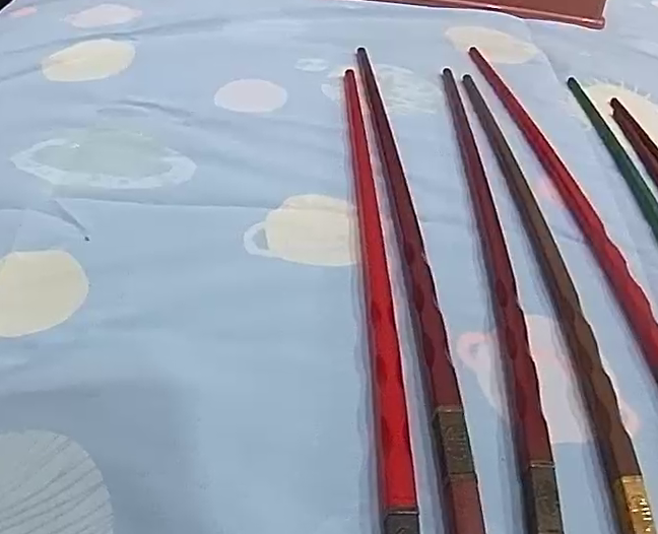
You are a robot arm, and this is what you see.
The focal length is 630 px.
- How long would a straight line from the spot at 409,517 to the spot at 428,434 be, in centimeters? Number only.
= 2.4
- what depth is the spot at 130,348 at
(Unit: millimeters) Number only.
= 156
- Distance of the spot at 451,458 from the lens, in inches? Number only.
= 5.4
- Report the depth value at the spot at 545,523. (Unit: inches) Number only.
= 5.0
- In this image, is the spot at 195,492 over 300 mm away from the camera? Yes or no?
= no
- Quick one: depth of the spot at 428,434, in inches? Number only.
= 5.7
